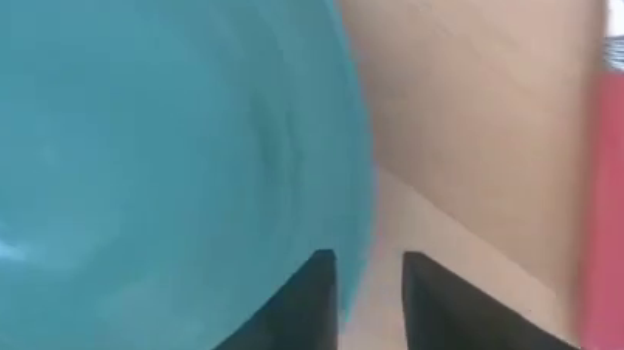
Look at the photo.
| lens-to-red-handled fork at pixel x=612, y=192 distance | 156 mm |
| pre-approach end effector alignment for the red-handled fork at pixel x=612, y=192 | right by 77 mm and up by 0 mm |
